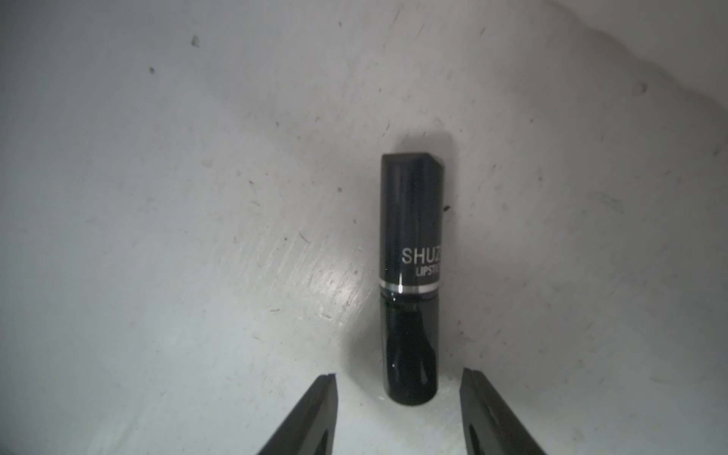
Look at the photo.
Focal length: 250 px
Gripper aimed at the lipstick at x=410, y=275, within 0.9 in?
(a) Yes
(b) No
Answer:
(b)
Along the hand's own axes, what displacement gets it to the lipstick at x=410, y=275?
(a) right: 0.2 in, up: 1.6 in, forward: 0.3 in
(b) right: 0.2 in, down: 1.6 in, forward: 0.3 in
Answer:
(a)
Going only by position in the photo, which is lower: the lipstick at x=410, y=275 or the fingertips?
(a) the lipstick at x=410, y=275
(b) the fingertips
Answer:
(b)
